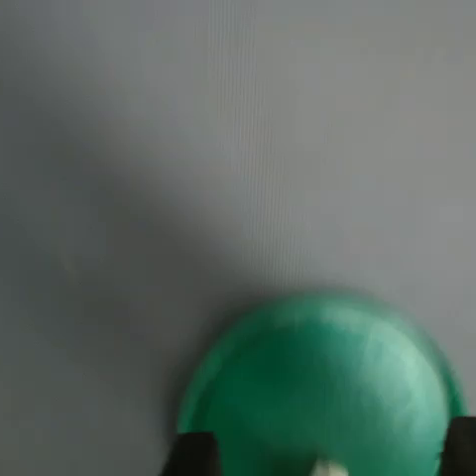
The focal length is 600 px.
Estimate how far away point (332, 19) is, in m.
0.179
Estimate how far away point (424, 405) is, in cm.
19.8
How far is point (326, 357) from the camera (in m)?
0.193
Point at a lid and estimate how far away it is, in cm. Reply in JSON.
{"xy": [320, 373], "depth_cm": 19.4}
